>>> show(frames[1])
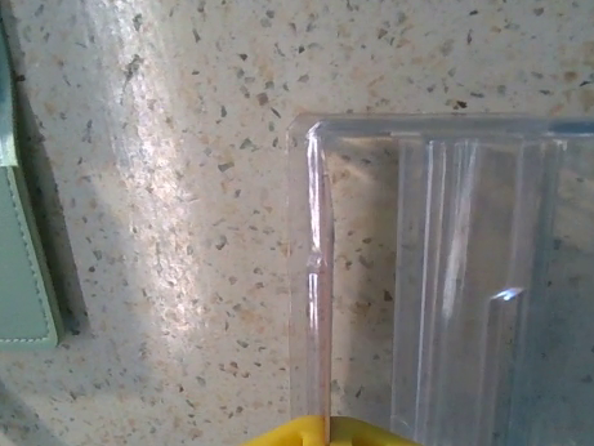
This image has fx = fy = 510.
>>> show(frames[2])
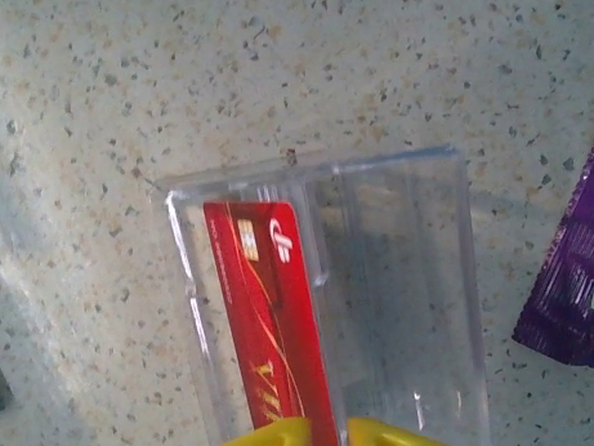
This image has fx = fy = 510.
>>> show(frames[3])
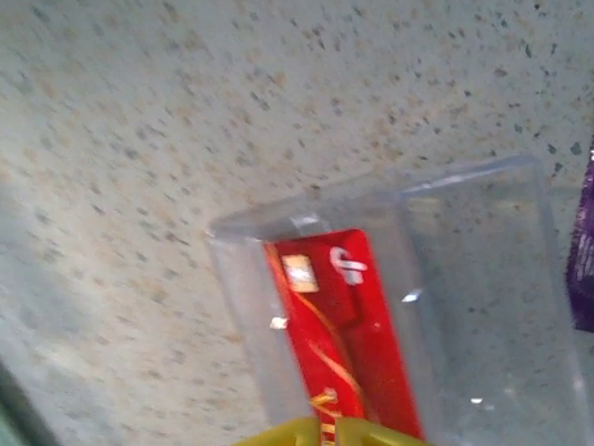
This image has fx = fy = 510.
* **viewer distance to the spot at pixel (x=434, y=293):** 17.5 cm
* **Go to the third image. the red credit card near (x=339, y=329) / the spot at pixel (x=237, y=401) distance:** 6.0 cm
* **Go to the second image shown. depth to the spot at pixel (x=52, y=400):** 17.9 cm
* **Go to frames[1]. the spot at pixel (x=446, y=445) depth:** 13.8 cm
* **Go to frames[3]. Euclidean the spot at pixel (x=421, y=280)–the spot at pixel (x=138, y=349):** 10.1 cm
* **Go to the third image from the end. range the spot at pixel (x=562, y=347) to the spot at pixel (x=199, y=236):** 10.4 cm
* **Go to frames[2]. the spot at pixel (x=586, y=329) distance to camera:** 15.9 cm
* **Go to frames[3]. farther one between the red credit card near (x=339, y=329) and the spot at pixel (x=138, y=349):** the spot at pixel (x=138, y=349)
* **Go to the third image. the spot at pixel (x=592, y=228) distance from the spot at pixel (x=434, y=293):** 5.9 cm
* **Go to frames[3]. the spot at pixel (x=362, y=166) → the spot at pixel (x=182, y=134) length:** 6.0 cm
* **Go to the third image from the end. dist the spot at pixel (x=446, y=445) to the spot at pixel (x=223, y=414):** 6.9 cm
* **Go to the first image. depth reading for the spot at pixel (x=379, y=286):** 13.6 cm
